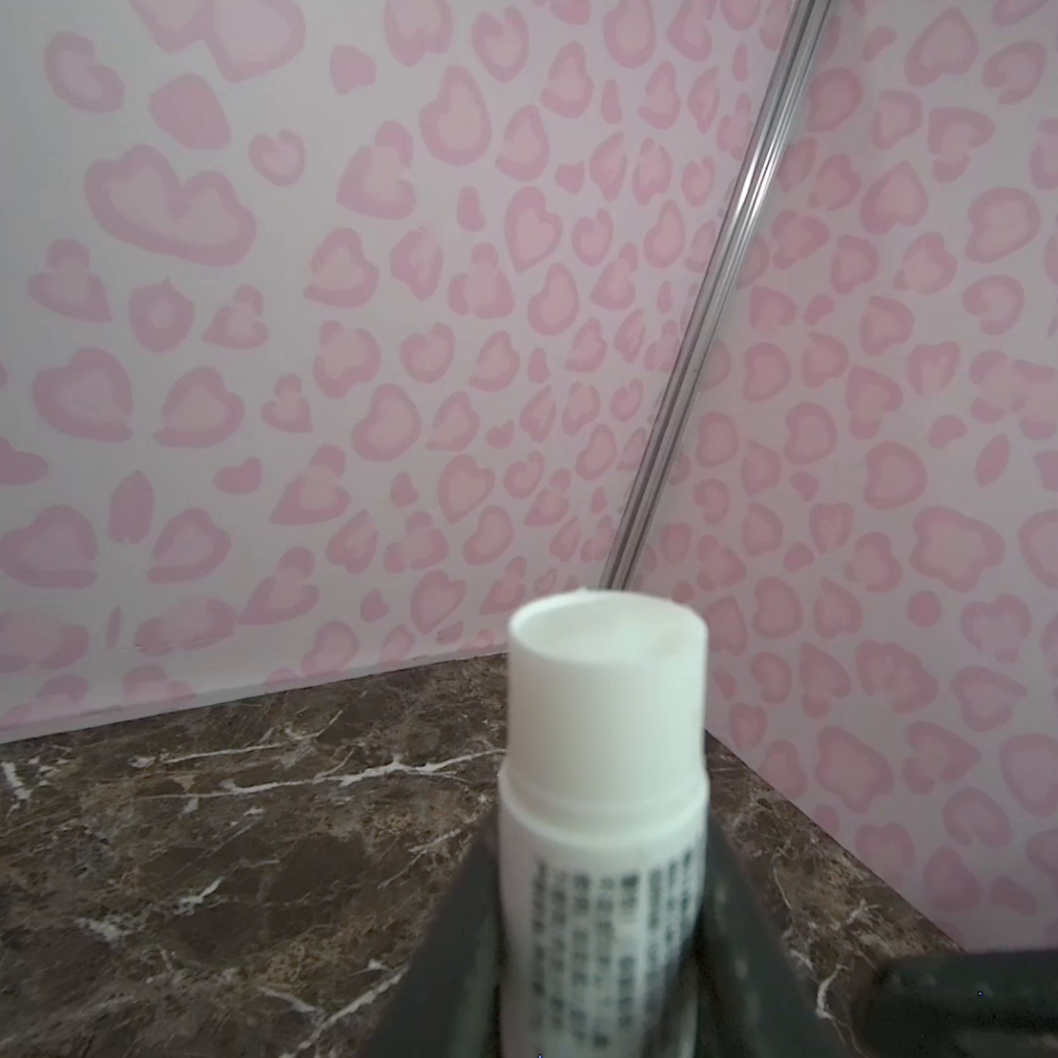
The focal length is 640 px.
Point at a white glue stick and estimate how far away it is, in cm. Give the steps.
Pixel: (604, 777)
Endpoints: (498, 824), (706, 824)
Size in pixels = 706 - 498 = 208 px
Actual size ≈ 2.4 cm
Distance = focal length * actual size / size in pixels = 640 * 2.4 / 208 = 7.4 cm
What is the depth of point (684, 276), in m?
0.84
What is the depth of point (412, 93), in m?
0.54
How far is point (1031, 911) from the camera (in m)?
0.62
